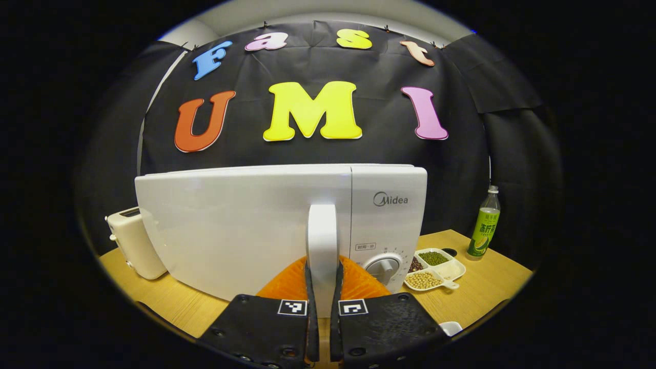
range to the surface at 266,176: 127 millimeters.
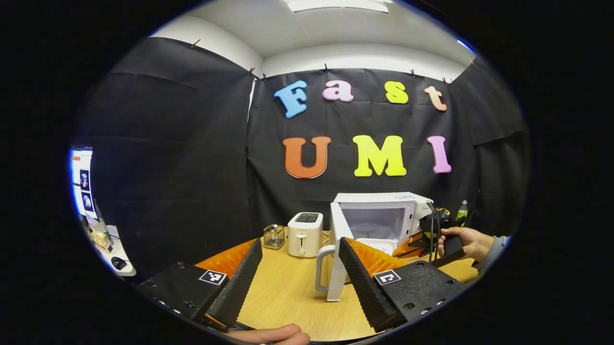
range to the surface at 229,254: 101 millimeters.
